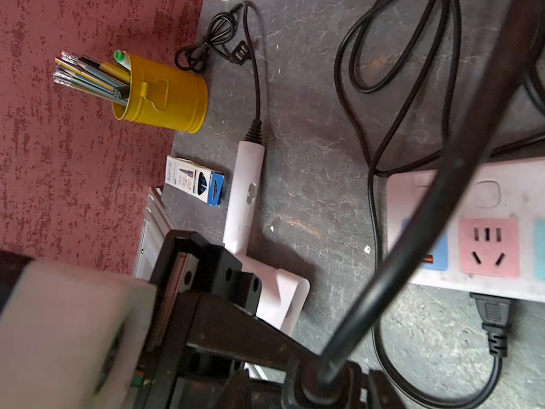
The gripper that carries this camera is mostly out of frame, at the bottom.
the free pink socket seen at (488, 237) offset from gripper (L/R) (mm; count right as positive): 112
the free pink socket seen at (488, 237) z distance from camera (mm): 200
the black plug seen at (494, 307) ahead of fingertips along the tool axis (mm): 96
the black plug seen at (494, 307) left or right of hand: right
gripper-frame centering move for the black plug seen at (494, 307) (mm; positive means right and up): (119, -56)
